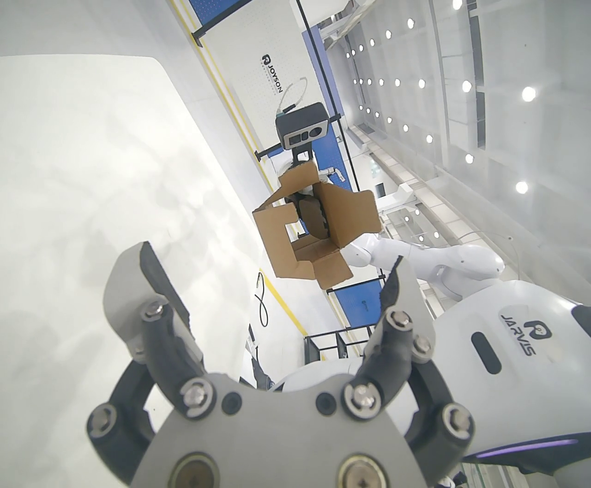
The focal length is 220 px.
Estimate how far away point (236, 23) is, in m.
2.24
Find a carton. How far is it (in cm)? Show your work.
Location: (315, 256)
Opposite edges: (282, 277), (338, 186)
Apparent span = √((338 - 282)² + (277 - 186)²) = 107 px
Real span ≈ 11.4 cm
Depth = focal length · real span / apparent span = 220 · 11.4 / 107 = 23.4 cm
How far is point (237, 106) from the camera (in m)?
2.78
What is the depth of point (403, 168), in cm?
613.8
